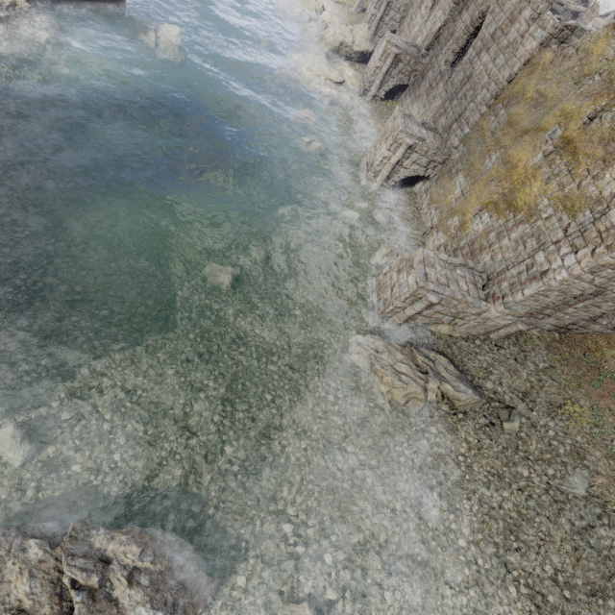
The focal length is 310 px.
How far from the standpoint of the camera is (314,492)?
9.29 m

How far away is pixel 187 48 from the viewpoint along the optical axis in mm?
20453

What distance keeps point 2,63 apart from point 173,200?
8.85 metres

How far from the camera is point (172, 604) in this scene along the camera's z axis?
20.8 ft

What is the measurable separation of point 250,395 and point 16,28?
60.9 feet

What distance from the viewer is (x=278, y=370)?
11008 mm

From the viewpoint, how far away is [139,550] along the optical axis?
6.62 metres

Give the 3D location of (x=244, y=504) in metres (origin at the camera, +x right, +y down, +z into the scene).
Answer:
(-1.77, 5.53, 8.65)

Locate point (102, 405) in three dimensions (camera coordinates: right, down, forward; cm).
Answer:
(-581, 276, 870)

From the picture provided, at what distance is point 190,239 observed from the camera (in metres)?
13.0

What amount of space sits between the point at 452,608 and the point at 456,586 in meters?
0.53

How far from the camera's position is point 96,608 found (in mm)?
5848

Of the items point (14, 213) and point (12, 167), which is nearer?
point (14, 213)

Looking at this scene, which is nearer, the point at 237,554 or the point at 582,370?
the point at 237,554

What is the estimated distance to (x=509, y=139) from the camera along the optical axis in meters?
12.9

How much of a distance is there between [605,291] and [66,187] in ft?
66.4

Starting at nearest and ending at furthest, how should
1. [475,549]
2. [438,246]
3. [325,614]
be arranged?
1. [325,614]
2. [475,549]
3. [438,246]

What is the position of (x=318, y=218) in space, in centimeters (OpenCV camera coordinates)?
(58, -464, 1605)

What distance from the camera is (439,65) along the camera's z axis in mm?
19203

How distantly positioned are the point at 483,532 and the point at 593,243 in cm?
950

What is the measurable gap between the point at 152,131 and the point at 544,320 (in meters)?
20.2

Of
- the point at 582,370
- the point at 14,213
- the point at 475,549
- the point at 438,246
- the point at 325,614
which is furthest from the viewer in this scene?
the point at 438,246

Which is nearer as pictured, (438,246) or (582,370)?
(582,370)
